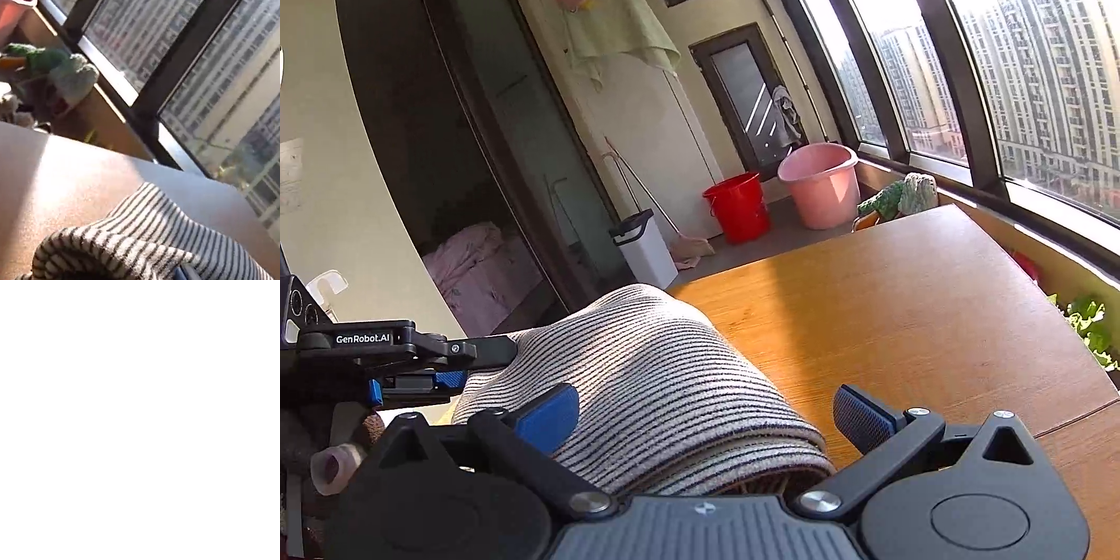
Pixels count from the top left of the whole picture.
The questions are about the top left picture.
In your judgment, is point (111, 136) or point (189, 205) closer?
point (189, 205)

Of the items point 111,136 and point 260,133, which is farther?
point 111,136

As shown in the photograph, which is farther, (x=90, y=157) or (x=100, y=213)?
(x=90, y=157)

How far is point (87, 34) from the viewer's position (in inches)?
70.29

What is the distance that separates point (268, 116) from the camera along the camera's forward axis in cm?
112.8

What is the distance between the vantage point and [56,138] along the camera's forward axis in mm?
341

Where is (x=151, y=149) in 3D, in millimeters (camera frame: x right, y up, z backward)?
(39, -32, -1269)

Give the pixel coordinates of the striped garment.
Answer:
(149, 245)

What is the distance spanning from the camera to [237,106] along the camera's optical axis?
120.5cm

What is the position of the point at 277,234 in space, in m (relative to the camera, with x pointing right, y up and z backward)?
(0.406, -0.270, -1.053)

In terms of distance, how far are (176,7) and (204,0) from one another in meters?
0.19

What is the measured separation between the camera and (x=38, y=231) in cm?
23.7

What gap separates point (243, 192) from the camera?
3.780 ft

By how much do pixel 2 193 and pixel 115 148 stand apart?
111.1cm

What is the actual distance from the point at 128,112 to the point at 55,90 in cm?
34.2

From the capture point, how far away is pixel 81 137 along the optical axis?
1.46 metres

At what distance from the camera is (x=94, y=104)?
4.799ft

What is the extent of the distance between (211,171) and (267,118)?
25.8 centimetres
